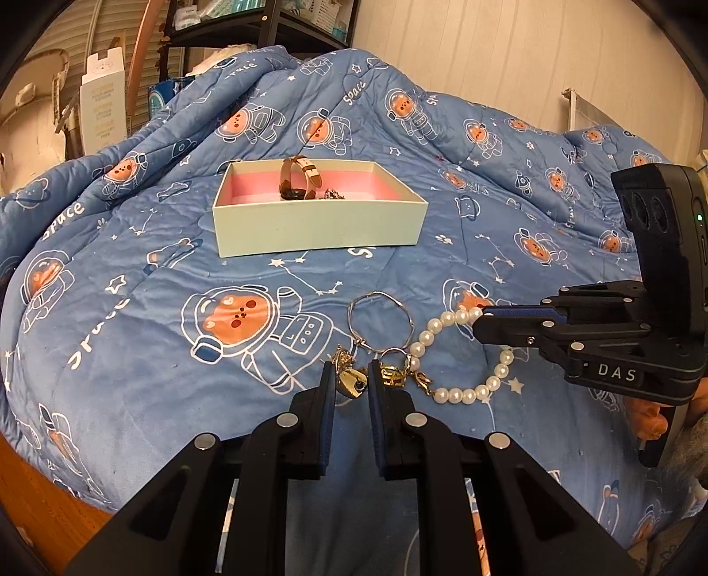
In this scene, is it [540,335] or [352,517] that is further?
[540,335]

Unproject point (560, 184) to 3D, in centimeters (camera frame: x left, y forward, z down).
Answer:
(-53.7, 50.6, -29.7)

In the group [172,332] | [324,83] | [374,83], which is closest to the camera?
[172,332]

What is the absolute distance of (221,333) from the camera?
6.24 inches

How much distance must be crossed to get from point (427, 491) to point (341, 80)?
558 millimetres

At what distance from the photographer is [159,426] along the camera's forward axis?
0.103 meters

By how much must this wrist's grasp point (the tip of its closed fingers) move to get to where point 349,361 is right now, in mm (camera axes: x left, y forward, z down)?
(2, 28, 3)

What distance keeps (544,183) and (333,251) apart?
60.3cm

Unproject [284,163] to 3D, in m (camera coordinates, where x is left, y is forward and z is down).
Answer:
(0.085, 0.298, -0.166)

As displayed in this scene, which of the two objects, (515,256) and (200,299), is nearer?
(200,299)

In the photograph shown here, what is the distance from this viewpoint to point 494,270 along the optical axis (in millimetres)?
285

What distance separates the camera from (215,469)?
5.7 centimetres

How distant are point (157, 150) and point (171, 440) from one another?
0.393 metres

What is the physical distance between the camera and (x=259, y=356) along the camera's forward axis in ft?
0.504

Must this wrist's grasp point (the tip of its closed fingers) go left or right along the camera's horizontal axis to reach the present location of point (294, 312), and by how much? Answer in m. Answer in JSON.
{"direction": "left", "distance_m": 0.040}

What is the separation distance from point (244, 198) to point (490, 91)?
137.6 centimetres

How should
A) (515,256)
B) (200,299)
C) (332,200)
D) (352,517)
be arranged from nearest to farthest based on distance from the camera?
(352,517) → (200,299) → (332,200) → (515,256)

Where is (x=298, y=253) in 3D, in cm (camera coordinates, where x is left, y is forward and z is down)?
(5.0, 23.9, -4.1)

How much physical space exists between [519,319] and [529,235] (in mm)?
322

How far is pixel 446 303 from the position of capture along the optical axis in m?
0.223

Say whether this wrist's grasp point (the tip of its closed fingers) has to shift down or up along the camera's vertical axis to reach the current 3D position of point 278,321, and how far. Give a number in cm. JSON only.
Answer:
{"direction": "up", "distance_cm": 2.0}

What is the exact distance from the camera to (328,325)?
0.181m

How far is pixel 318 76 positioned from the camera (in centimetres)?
36.2

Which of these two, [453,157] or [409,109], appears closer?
[409,109]

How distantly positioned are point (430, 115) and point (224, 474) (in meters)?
0.639

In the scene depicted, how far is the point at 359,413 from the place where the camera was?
137mm

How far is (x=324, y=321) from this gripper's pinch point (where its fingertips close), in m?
0.059
